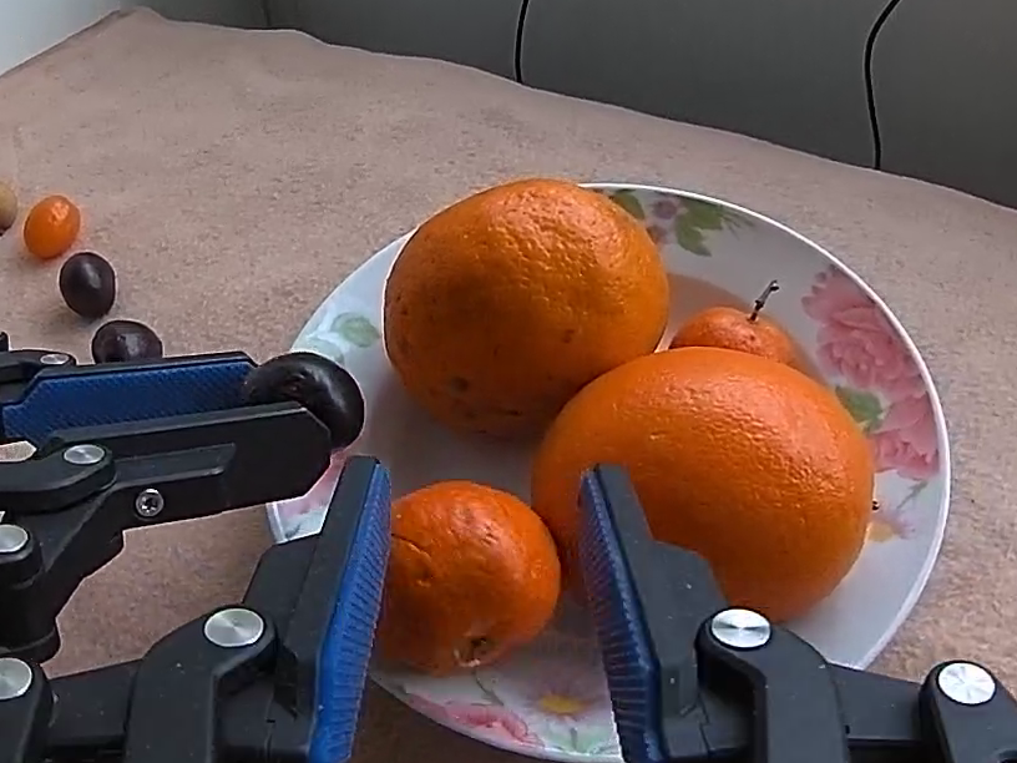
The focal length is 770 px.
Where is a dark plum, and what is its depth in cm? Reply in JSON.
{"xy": [315, 382], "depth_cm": 15.1}
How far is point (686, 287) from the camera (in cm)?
23.8
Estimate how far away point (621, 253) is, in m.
0.177
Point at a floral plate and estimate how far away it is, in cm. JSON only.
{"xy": [544, 702], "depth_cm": 14.3}
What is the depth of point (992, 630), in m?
0.158
